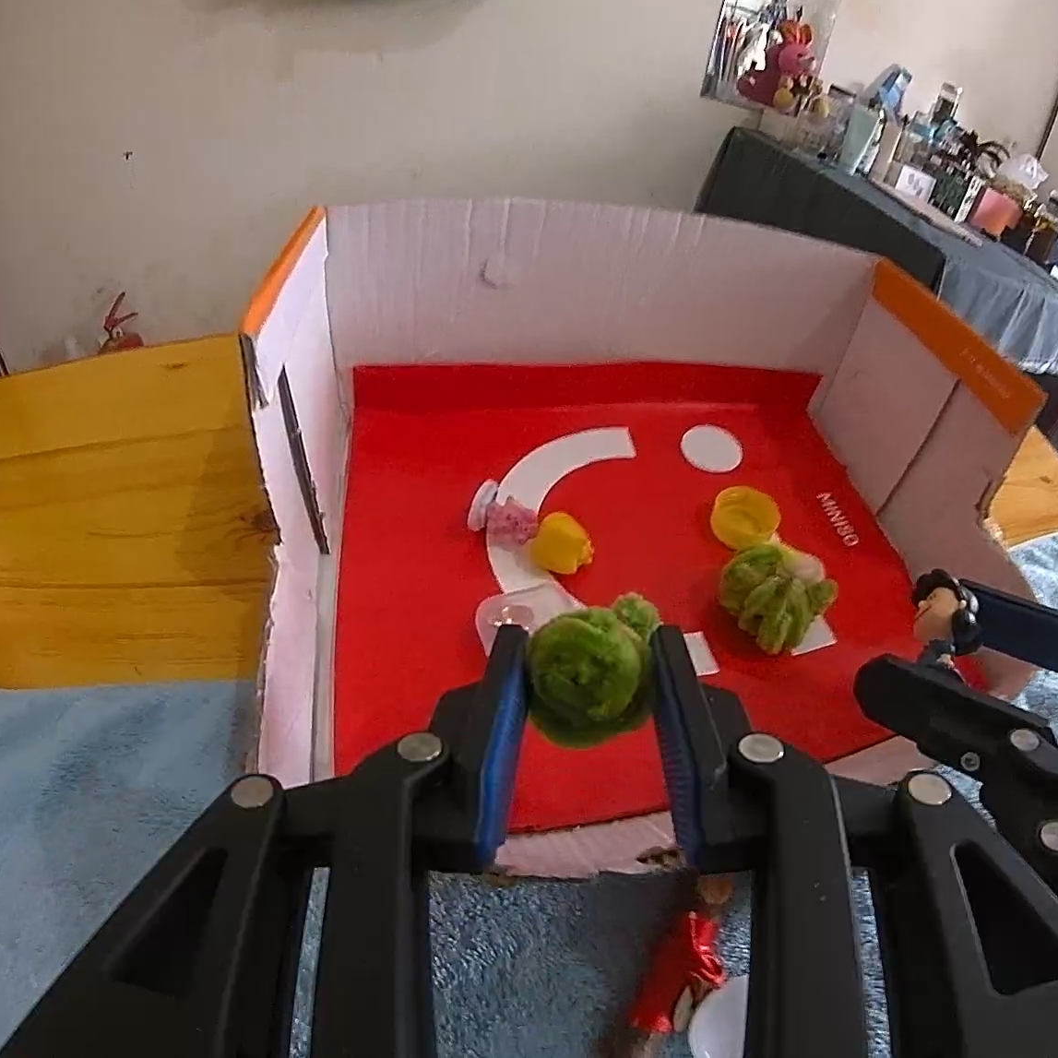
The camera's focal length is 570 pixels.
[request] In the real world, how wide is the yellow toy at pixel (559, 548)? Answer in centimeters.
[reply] 2.3 centimeters
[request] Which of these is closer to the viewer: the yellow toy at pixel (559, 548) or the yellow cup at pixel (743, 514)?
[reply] the yellow toy
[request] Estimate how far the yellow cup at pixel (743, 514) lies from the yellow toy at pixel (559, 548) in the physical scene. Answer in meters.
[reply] 0.088 meters
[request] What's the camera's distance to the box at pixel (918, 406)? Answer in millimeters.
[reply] 246 millimeters
